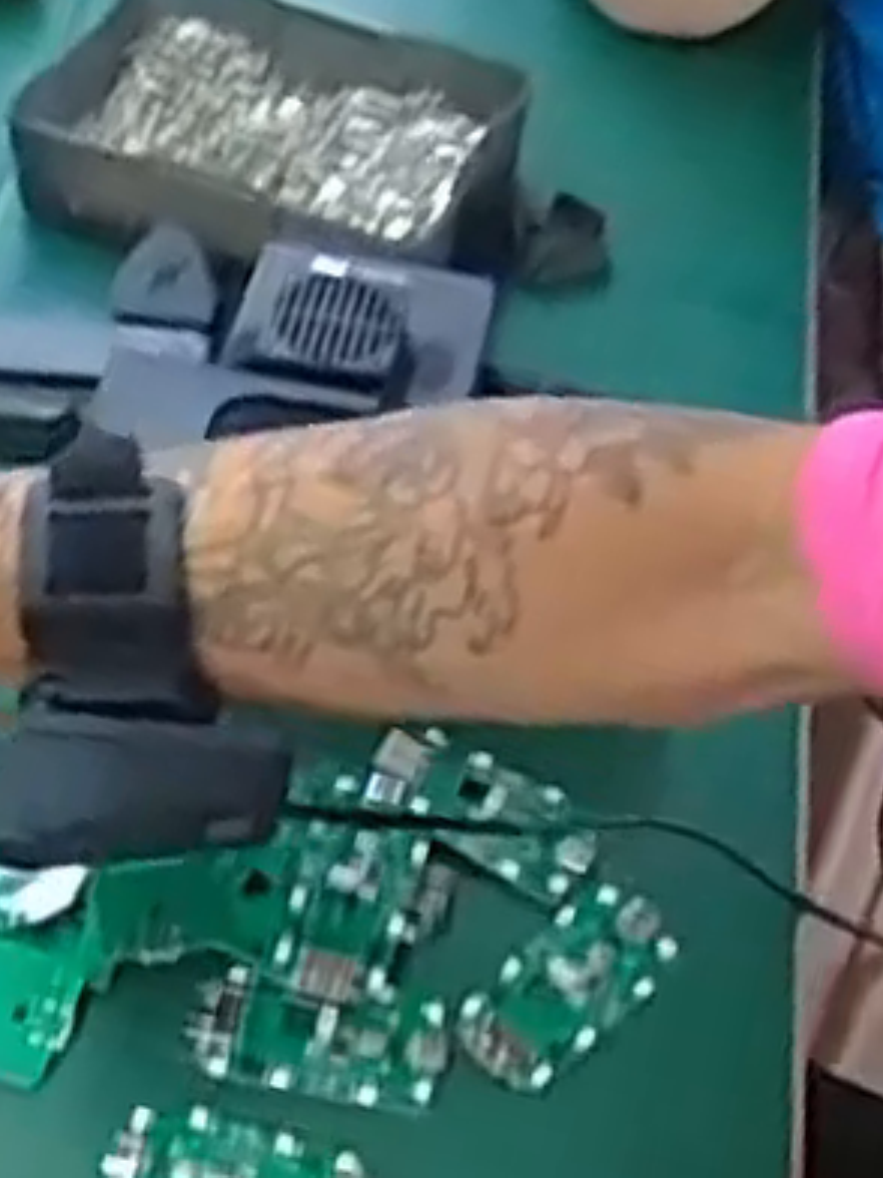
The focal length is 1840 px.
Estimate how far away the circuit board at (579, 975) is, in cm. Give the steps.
Opposite edges: (479, 1070), (655, 908)
Real span ≈ 6.2 cm
Span in the image = √((655 - 479)² + (1070 - 908)²) = 239 px
Distance = focal length · real span / span in the image = 1840 · 6.2 / 239 = 47.7 cm
